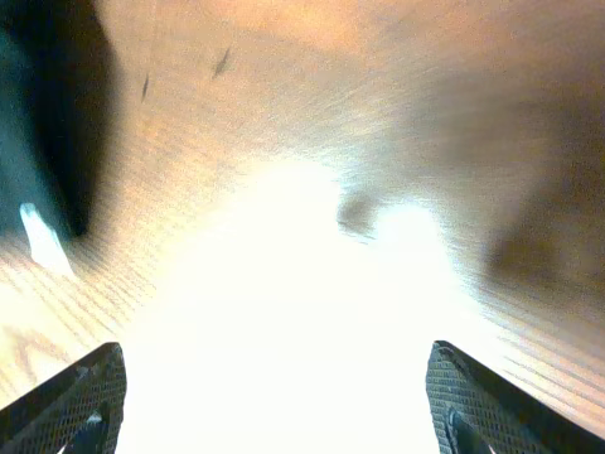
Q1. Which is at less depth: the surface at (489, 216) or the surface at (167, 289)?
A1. The surface at (489, 216).

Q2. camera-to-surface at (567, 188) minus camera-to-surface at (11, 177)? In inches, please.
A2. -3.6 inches.

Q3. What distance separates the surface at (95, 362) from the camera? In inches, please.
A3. 3.1 inches.

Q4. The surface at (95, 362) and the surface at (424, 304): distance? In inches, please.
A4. 3.6 inches.

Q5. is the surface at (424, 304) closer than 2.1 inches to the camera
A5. Nope.

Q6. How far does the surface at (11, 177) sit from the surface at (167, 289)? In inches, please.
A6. 4.2 inches.

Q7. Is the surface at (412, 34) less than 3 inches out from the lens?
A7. Nope.

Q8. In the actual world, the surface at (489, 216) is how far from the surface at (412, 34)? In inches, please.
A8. 2.1 inches.

